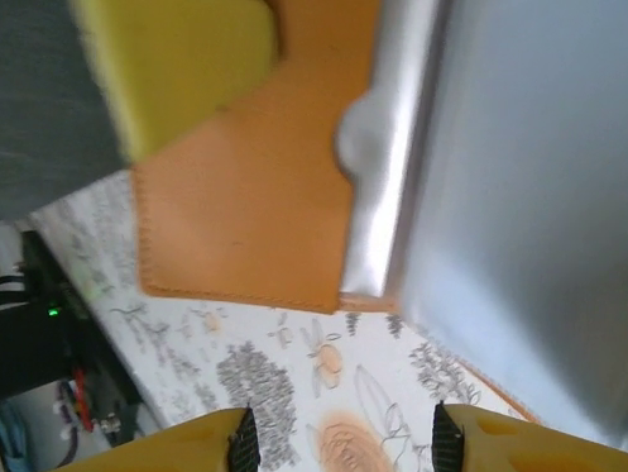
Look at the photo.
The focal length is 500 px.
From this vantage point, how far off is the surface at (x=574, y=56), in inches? about 4.0 in
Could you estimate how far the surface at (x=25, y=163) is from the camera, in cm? about 9.8 cm
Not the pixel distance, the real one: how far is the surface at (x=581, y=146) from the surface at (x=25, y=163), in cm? about 11.4 cm
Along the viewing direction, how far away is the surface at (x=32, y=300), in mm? about 404 mm
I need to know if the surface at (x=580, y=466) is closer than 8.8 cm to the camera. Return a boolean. true
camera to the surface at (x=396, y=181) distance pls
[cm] about 13.0 cm
